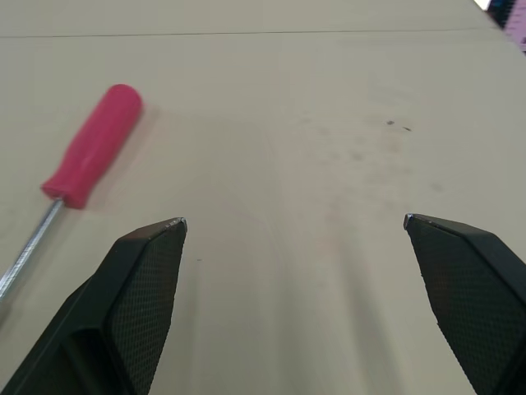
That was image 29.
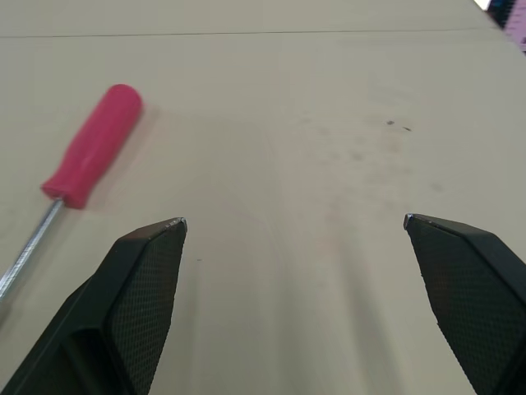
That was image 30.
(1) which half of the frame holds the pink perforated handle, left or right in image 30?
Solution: left
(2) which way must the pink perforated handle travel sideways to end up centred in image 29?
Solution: right
